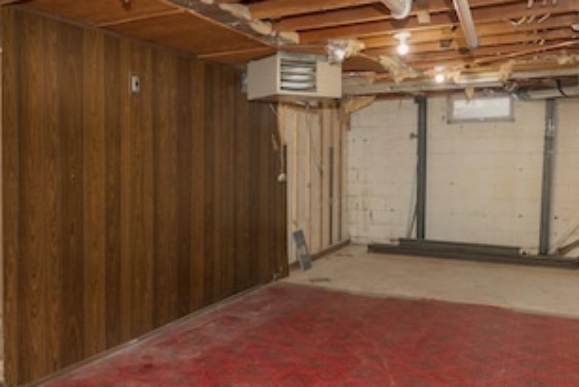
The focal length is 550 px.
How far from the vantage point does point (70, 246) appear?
130 inches

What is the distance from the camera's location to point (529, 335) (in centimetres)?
445

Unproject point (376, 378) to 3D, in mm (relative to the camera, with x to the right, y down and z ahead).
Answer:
(499, 1126, 3466)

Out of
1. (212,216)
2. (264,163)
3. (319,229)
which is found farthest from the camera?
(319,229)

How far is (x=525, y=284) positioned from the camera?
6185mm

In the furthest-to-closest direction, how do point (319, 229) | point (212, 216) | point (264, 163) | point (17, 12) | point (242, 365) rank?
point (319, 229) > point (264, 163) > point (212, 216) > point (242, 365) > point (17, 12)

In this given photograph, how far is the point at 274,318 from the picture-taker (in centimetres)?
466

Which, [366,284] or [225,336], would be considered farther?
[366,284]

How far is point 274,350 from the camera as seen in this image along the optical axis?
3.89 meters

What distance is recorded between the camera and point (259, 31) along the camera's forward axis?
12.1ft

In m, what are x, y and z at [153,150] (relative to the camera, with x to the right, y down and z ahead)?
(-1.05, -0.33, 4.04)

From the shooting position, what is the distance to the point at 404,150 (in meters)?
8.16

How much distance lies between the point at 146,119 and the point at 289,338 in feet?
6.41

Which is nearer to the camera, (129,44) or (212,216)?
(129,44)

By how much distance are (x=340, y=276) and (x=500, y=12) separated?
139 inches

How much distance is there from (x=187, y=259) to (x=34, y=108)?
1931mm

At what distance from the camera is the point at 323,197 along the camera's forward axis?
759 cm

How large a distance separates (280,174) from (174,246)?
1.99 metres

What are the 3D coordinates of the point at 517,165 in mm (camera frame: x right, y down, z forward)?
(2903, -378, 7680)

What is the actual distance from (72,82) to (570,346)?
388 centimetres

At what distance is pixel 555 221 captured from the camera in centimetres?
756

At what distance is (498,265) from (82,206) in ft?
18.1

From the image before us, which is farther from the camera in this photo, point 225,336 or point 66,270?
point 225,336
